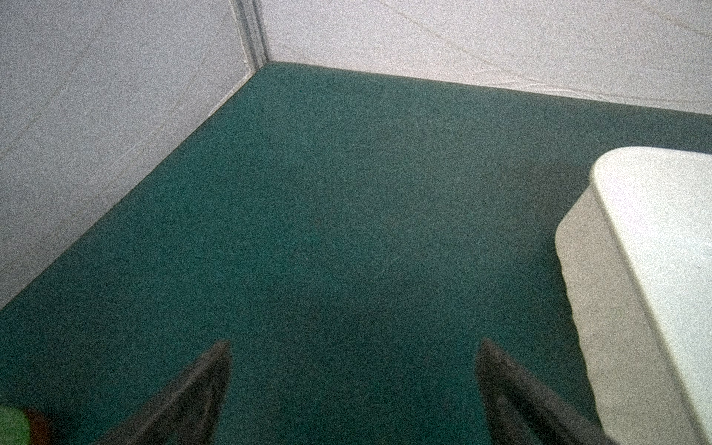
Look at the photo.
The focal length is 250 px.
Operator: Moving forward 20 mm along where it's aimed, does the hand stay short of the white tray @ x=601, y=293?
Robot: yes
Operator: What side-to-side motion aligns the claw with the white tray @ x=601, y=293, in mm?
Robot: 143 right
